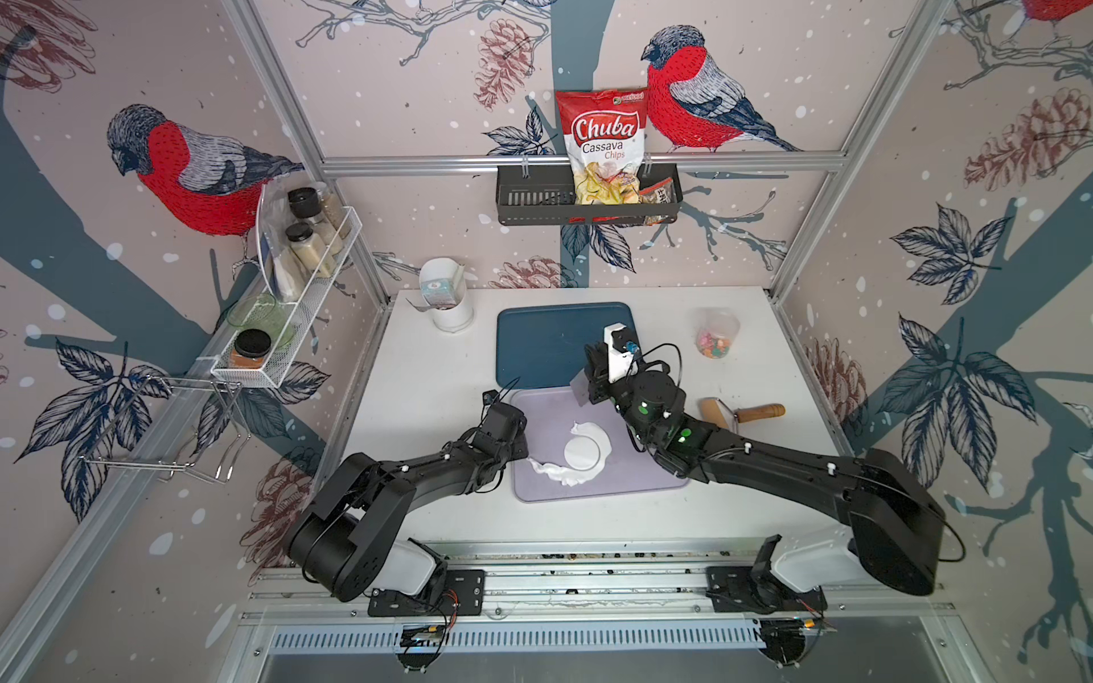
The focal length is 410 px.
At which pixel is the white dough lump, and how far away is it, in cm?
(570, 476), 86.8 cm
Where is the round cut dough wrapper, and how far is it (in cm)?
(582, 453), 91.1 cm
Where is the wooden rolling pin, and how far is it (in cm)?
(714, 412), 95.6 cm
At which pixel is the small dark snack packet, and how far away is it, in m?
(662, 192), 0.871 m
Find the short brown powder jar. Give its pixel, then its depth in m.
(251, 346), 0.603 m
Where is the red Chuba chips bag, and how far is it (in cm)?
(603, 130), 80.6 cm
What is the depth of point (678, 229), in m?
1.143
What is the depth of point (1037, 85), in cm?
58.6
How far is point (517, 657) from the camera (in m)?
0.689
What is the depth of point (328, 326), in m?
1.009
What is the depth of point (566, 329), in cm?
114.0
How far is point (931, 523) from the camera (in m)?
0.445
